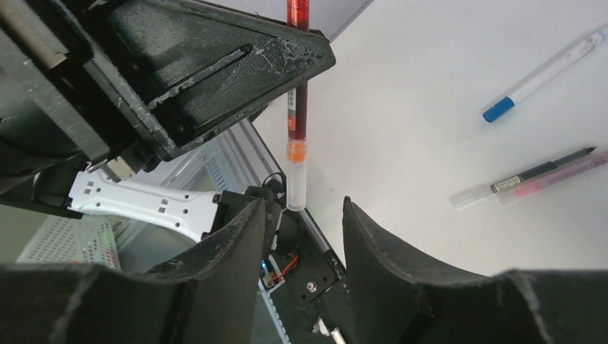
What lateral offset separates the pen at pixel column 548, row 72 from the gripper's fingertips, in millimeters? 286 millimeters to the right
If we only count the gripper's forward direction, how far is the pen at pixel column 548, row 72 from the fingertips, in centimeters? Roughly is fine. 24 centimeters
